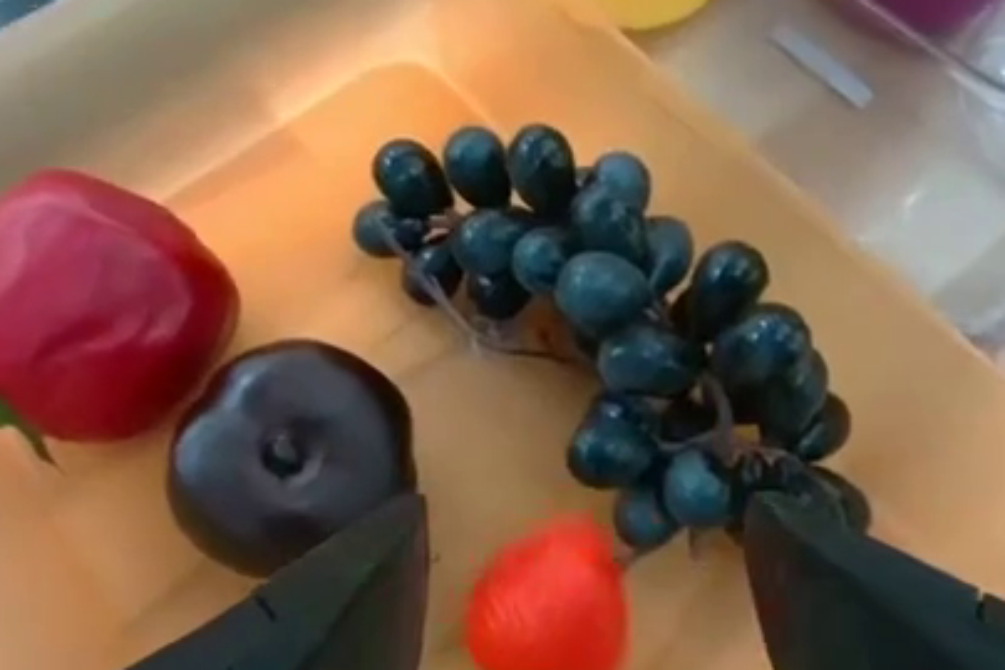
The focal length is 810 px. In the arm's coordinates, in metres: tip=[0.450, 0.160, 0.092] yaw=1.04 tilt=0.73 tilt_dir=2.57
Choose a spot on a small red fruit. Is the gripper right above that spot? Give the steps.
Small red fruit: at (547, 614)
Where the gripper would land: (559, 587)
Gap right in the picture ≈ -0.003 m
Gap up in the picture ≈ -0.005 m
Picture right, in the arm's axes = (cos(yaw), sin(yaw)) = (cos(1.04), sin(1.04)) = (0.506, 0.862)
Picture up, in the arm's axes = (-sin(yaw), cos(yaw)) = (-0.862, 0.506)
Move = gap right * picture right + gap up * picture up = -0.003 * (0.506, 0.862) + (-0.005) * (-0.862, 0.506) = (0.003, -0.005) m
Goal = tip + move = (0.450, 0.160) + (0.003, -0.005) = (0.453, 0.155) m
Length of the move = sqrt(0.003^2 + (-0.005)^2) = 0.006 m
Lined up (within 0.02 m)? 0.006 < 0.02, so yes
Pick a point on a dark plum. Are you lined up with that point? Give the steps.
Dark plum: at (289, 452)
Where the gripper would land: (559, 587)
Gap right in the picture ≈ -0.057 m
Gap up in the picture ≈ 0.027 m
Picture right, in the arm's axes = (cos(yaw), sin(yaw)) = (cos(1.04), sin(1.04)) = (0.506, 0.862)
Picture up, in the arm's axes = (-sin(yaw), cos(yaw)) = (-0.862, 0.506)
Move = gap right * picture right + gap up * picture up = -0.057 * (0.506, 0.862) + 0.027 * (-0.862, 0.506) = (-0.052, -0.035) m
Goal = tip + move = (0.450, 0.160) + (-0.052, -0.035) = (0.398, 0.125) m
Length of the move = sqrt((-0.052)^2 + (-0.035)^2) = 0.063 m
Lined up (within 0.02 m)? 0.063 >= 0.02, so no
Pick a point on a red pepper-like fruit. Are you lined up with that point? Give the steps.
Red pepper-like fruit: at (75, 301)
Where the gripper would land: (559, 587)
Gap right in the picture ≈ -0.105 m
Gap up in the picture ≈ 0.058 m
Picture right, in the arm's axes = (cos(yaw), sin(yaw)) = (cos(1.04), sin(1.04)) = (0.506, 0.862)
Picture up, in the arm's axes = (-sin(yaw), cos(yaw)) = (-0.862, 0.506)
Move = gap right * picture right + gap up * picture up = -0.105 * (0.506, 0.862) + 0.058 * (-0.862, 0.506) = (-0.103, -0.061) m
Goal = tip + move = (0.450, 0.160) + (-0.103, -0.061) = (0.347, 0.099) m
Length of the move = sqrt((-0.103)^2 + (-0.061)^2) = 0.120 m
Lined up (within 0.02 m)? 0.120 >= 0.02, so no
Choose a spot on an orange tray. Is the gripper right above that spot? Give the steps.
Orange tray: at (961, 462)
Where the gripper would land: (559, 587)
Gap right in the picture ≈ 0.091 m
Gap up in the picture ≈ 0.027 m
Picture right, in the arm's axes = (cos(yaw), sin(yaw)) = (cos(1.04), sin(1.04)) = (0.506, 0.862)
Picture up, in the arm's axes = (-sin(yaw), cos(yaw)) = (-0.862, 0.506)
Move = gap right * picture right + gap up * picture up = 0.091 * (0.506, 0.862) + 0.027 * (-0.862, 0.506) = (0.023, 0.092) m
Goal = tip + move = (0.450, 0.160) + (0.023, 0.092) = (0.473, 0.252) m
Length of the move = sqrt(0.023^2 + 0.092^2) = 0.095 m
Lined up (within 0.02 m)? 0.095 >= 0.02, so no
